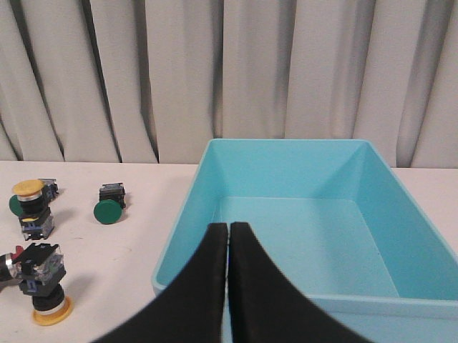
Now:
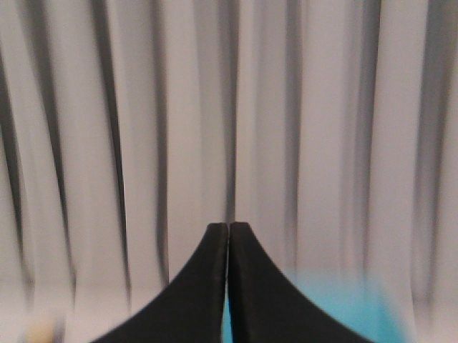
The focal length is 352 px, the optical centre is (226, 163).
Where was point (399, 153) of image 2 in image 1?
[407, 24]
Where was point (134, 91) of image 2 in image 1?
out of view
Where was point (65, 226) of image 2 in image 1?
[46, 113]
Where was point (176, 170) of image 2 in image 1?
[158, 48]
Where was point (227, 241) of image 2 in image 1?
on the gripper
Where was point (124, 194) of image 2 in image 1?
[104, 76]
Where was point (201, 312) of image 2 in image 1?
on the gripper
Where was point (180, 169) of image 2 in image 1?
[163, 47]
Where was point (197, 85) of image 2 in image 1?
out of view
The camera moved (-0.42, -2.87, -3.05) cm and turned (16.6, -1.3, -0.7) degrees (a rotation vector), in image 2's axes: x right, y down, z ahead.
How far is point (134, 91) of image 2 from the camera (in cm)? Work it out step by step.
Match in image 1: out of view, so can't triangulate
Depth: about 62.4 cm
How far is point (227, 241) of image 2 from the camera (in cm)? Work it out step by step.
Match in image 1: it moves with the camera, so can't triangulate
Depth: about 9.8 cm
